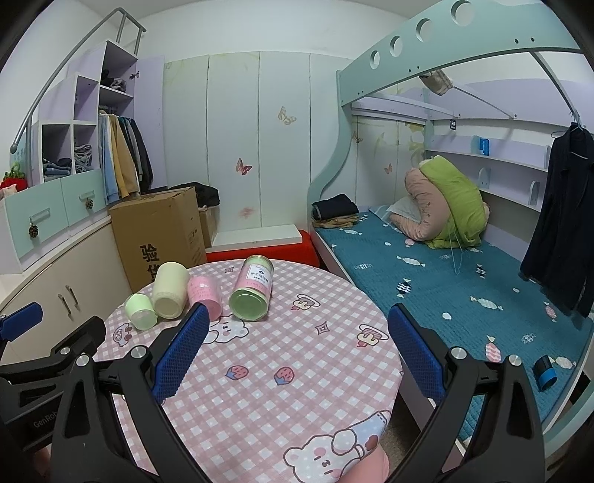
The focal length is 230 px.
The vector from the bunk bed at pixel (445, 268) to the table at pixel (281, 389) has a length of 113.4 cm.
The vector from point (304, 208) to point (447, 122) has a length of 152.6 cm.
The vector from point (143, 243) to point (215, 74) has a length of 133.4 cm.
The vector from point (401, 424) to point (304, 175) has a length of 169.6 cm.
From the look of it, point (360, 341) is 32.7 cm from the camera.
The estimated depth of the table at pixel (281, 389) from the camera is 25.3 cm.
